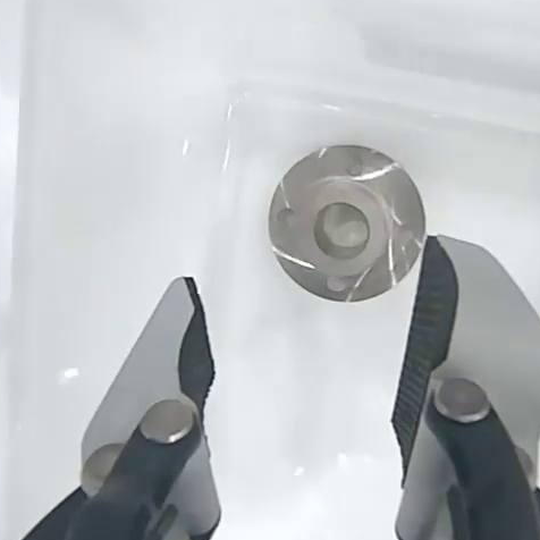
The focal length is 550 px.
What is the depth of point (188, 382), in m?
0.101
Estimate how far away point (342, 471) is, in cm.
23.1
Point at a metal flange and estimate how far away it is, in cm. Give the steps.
Location: (348, 224)
Opposite edges: (347, 145), (347, 301)
Apparent span = 301 − 145 = 156 px
Physical span ≈ 5.8 cm
Depth = focal length × physical span / apparent span = 550 × 5.8 / 156 = 20.4 cm
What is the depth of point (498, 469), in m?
0.074
